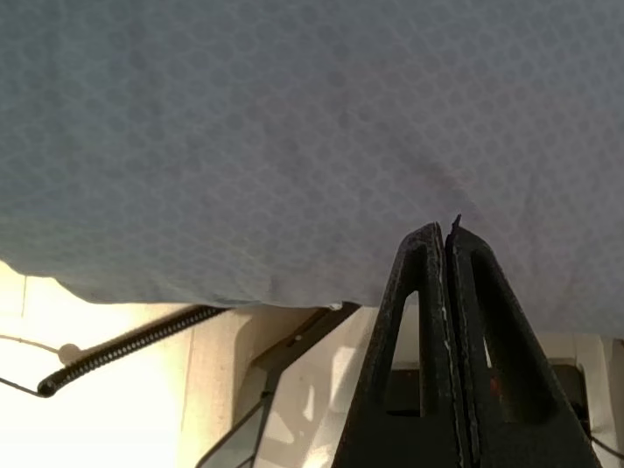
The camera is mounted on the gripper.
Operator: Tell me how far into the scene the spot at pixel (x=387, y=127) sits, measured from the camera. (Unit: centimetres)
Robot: 20.9
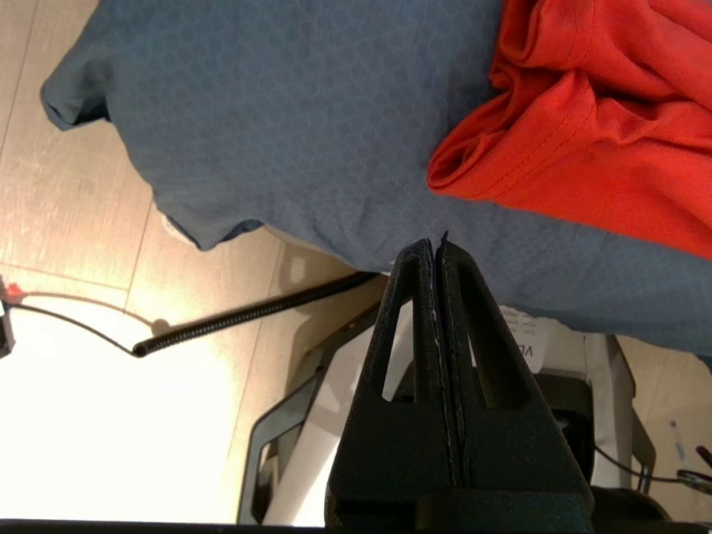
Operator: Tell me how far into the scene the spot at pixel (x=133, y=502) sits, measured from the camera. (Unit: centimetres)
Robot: 78.7
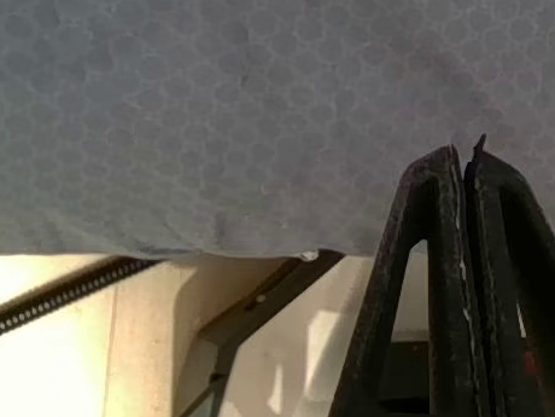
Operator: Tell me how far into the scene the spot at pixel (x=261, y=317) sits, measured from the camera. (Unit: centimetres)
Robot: 56.9
